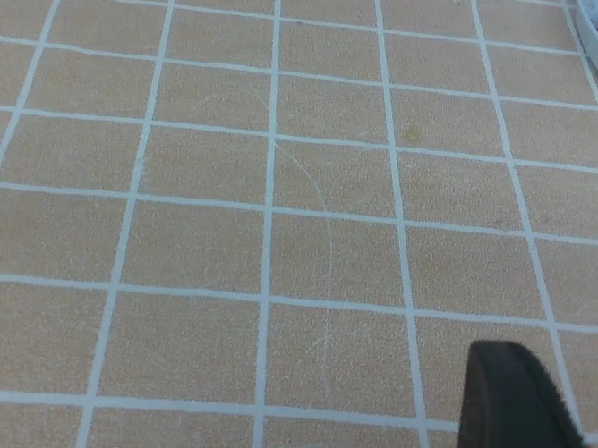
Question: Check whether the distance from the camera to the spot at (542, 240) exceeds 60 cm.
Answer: no

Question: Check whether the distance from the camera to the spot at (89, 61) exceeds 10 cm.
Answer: yes

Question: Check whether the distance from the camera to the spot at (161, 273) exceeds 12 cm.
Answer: yes

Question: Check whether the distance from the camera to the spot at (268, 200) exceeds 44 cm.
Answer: no

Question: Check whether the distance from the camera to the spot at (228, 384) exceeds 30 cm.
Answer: no

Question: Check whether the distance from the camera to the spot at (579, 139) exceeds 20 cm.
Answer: yes

